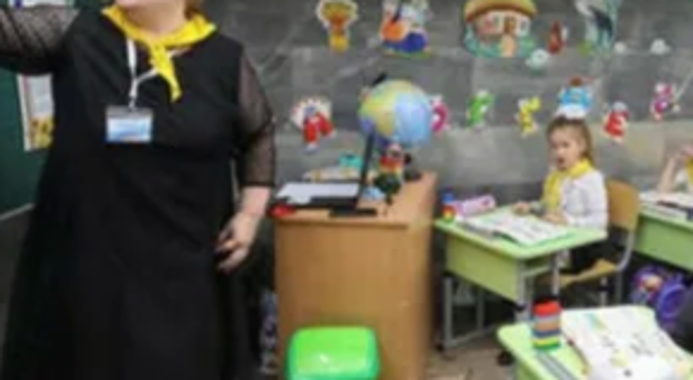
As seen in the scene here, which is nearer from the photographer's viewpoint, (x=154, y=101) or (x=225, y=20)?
(x=154, y=101)

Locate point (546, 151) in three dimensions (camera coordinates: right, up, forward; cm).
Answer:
(110, 21, 398)

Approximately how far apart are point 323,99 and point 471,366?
1462 millimetres

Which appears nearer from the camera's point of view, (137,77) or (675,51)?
(137,77)

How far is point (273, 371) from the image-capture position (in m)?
3.48

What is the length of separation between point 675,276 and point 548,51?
1.35 metres

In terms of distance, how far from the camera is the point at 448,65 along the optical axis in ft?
12.4

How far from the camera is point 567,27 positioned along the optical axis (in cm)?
385

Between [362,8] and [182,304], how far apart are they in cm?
191

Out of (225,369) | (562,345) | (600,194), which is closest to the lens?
(562,345)

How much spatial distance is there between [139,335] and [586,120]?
2647 mm

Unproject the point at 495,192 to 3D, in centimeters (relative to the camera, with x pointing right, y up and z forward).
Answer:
(82, -1, 401)

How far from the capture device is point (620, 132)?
13.2 ft

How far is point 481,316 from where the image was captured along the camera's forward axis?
151 inches

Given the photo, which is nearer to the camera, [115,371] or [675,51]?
[115,371]

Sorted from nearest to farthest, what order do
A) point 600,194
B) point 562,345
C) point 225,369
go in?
point 562,345 → point 225,369 → point 600,194

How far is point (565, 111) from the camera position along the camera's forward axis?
3.71m

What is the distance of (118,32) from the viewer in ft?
6.82

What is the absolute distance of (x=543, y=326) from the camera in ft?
6.82

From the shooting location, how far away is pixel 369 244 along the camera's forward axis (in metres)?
2.81

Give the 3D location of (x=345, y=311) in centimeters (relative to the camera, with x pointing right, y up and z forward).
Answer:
(2, -45, 289)

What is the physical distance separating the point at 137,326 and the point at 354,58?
6.26ft

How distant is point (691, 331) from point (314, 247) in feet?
4.50
